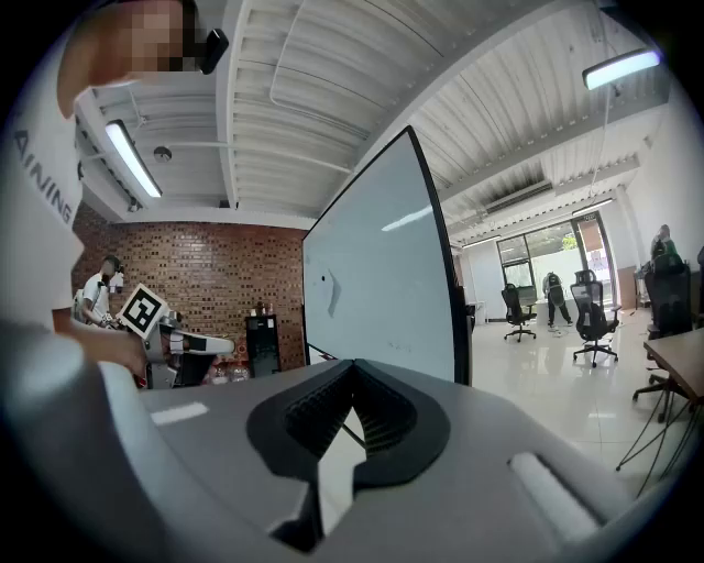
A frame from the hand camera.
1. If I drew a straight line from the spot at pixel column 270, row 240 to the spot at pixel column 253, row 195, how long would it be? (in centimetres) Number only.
76.2
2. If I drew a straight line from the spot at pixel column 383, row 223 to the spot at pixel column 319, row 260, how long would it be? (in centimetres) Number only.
57.8
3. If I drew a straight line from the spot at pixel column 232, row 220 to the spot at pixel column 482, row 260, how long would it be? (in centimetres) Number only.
618.2
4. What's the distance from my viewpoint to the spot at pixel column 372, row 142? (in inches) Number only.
54.2
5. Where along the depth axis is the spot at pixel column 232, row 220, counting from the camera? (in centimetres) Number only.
209.2
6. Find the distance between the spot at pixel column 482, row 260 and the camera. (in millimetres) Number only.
4344
